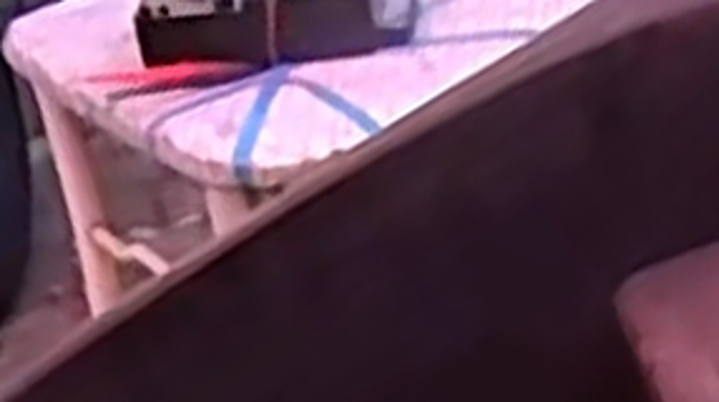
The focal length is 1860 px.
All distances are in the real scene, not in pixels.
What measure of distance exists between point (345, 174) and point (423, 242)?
28mm

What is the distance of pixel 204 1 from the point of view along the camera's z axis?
1.340 metres

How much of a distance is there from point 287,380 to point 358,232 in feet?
0.165

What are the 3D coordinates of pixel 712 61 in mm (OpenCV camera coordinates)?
(80, -32, 419)

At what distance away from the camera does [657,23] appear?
0.418 meters

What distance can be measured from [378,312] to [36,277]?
1.546 metres

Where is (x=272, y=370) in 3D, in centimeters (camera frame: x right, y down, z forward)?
(-2.3, 4.5, 49.5)

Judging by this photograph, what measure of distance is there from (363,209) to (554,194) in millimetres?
48

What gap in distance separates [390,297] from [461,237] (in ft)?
0.085

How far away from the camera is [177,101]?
1.297m

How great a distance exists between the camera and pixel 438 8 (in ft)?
4.421

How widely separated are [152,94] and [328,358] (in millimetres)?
845

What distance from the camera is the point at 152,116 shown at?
1.297m

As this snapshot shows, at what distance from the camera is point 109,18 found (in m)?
1.458

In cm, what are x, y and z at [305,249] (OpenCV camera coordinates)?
(-1.4, 1.2, 47.6)

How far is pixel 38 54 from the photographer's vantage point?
1.423 meters

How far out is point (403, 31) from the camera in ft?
4.386

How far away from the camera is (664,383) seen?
0.430 meters
